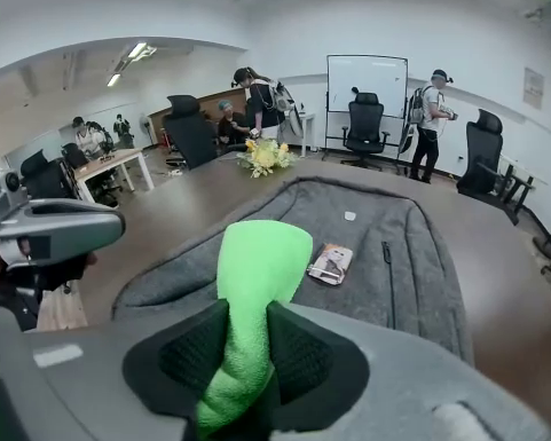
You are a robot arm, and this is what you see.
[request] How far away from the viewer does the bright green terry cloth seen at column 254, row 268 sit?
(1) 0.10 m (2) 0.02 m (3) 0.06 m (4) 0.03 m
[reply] (1) 0.10 m
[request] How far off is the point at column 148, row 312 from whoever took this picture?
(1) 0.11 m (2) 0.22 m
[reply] (1) 0.11 m
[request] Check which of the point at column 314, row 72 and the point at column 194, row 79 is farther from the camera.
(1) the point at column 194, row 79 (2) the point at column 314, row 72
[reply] (1) the point at column 194, row 79
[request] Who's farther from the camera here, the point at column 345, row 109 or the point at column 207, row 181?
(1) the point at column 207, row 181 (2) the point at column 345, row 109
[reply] (2) the point at column 345, row 109
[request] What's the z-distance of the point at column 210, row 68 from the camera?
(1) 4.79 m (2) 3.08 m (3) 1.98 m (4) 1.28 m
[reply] (2) 3.08 m
